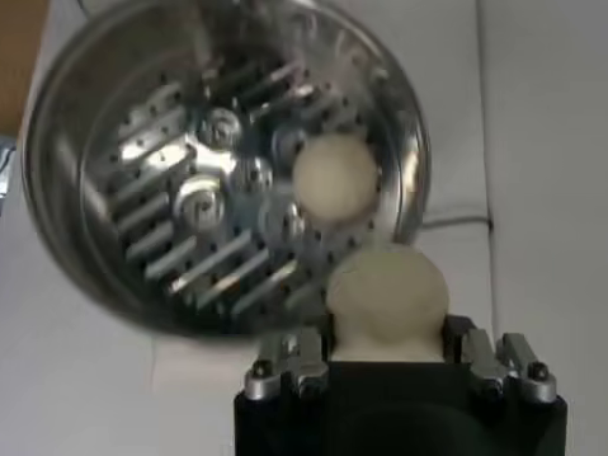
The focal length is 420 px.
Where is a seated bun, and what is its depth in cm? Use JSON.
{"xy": [333, 179], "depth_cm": 35.8}
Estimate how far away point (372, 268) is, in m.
0.231
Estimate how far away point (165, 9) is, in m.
0.346
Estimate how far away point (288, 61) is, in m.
0.419
